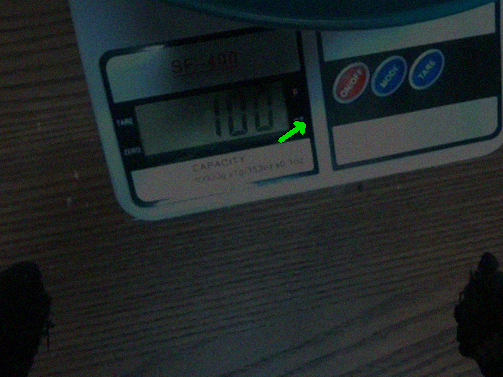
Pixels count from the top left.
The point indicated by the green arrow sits 16.0 centimeters from the camera.
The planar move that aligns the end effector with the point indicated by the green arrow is 1.5 centimeters to the right and 0.4 centimeters up.
